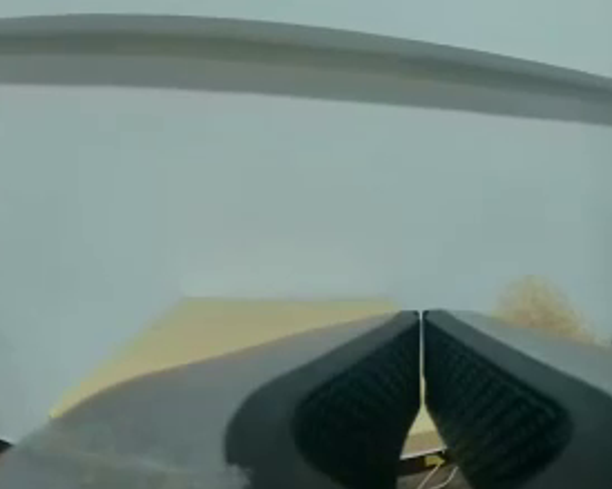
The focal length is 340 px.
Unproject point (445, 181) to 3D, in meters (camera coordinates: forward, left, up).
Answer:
(0.964, -0.422, 0.179)

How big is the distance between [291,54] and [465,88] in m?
0.568

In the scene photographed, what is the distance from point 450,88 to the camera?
0.907 m

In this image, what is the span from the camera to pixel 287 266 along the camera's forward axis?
1011 millimetres

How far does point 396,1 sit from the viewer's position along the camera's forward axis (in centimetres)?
72.6

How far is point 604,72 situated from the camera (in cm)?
73.7

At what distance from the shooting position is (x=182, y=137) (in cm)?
95.3

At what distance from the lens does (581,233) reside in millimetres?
991

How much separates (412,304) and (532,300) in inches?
36.42

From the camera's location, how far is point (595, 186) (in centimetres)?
95.9

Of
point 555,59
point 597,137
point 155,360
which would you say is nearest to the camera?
point 155,360

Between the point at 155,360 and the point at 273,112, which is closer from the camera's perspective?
the point at 155,360

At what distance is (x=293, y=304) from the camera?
970 millimetres

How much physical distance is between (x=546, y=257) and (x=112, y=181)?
1.405 metres

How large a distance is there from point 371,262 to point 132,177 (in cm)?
73.1

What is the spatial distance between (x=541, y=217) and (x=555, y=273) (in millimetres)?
219

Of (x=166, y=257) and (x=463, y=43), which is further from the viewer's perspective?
(x=166, y=257)

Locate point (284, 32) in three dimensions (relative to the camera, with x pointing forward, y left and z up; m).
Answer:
(0.804, 0.086, 0.556)

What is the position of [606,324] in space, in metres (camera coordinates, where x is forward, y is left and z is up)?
(1.058, -1.149, -0.420)

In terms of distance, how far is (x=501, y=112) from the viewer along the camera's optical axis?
3.009ft

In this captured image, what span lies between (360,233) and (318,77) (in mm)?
480

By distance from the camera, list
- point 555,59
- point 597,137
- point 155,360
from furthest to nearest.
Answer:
point 597,137 > point 555,59 > point 155,360

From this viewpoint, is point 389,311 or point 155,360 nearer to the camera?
point 155,360
